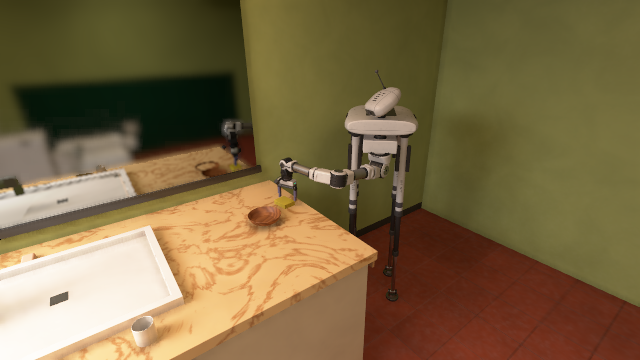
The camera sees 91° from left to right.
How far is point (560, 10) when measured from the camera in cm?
227.5

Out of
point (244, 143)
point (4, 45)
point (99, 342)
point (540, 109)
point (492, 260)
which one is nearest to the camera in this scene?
point (99, 342)

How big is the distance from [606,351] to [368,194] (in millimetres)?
1976

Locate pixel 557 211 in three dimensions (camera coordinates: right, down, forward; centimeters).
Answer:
(196.1, 26.0, 261.0)

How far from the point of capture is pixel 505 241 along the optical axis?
119.41 inches

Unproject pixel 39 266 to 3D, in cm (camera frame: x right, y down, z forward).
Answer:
(-128.6, 39.7, 144.9)

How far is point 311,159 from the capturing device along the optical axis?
100.04 inches

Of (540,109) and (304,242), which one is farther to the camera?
(540,109)

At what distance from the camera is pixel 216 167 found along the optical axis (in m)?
2.07

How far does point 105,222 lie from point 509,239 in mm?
3261

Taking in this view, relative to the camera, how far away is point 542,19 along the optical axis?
2.37 m

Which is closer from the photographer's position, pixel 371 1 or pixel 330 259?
pixel 330 259

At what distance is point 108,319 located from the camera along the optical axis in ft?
3.85

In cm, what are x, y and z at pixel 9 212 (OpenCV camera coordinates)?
(-149.2, 15.6, 151.8)

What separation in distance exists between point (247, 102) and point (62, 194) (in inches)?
43.90

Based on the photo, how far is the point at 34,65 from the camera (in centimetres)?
141.1

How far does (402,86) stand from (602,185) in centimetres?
170.2

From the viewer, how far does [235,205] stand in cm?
200.0

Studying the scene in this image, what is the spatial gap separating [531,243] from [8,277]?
11.759 feet

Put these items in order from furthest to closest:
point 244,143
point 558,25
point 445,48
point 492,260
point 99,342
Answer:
point 445,48 → point 492,260 → point 558,25 → point 244,143 → point 99,342

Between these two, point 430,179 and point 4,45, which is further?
point 430,179

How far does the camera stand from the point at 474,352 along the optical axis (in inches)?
79.34

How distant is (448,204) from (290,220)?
89.15 inches
